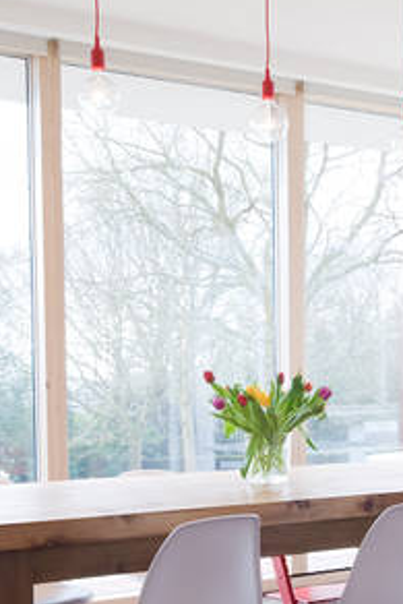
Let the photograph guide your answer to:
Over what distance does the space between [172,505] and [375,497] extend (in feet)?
2.19

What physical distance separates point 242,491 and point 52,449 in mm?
2051

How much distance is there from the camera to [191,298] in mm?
5905

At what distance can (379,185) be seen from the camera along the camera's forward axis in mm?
6671

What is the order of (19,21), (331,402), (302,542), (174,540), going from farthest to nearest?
(331,402)
(19,21)
(302,542)
(174,540)

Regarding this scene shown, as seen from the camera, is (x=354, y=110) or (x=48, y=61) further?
(x=354, y=110)

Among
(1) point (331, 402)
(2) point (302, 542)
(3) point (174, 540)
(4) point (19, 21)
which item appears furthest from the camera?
(1) point (331, 402)

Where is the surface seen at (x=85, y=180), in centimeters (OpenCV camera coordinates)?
(-56, -58, 564)

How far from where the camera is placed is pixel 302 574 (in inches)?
225

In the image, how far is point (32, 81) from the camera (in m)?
5.52

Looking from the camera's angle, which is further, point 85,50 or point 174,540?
point 85,50

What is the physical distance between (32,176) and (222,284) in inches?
45.7

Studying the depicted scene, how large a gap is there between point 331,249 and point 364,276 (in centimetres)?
29

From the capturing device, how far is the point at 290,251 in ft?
20.1

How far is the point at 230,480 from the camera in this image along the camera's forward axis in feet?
12.6

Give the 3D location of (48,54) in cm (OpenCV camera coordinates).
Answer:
(-71, -115, 547)

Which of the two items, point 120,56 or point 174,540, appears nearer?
point 174,540

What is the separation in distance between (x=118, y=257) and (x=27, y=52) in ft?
3.43

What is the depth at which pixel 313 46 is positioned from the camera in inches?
235

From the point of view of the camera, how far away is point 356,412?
6407 mm

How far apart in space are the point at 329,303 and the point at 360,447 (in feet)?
2.79

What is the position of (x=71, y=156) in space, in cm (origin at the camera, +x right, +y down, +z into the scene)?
(-63, -70, 561)

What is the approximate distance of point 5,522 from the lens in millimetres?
2712
